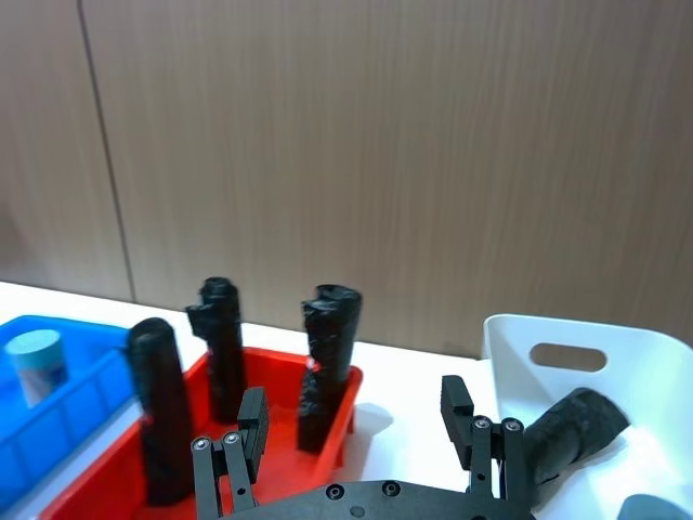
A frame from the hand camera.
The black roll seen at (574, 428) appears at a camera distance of 40.4cm.
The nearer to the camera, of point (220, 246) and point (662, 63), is point (662, 63).
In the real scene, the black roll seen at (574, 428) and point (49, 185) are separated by 79.9cm, point to point.
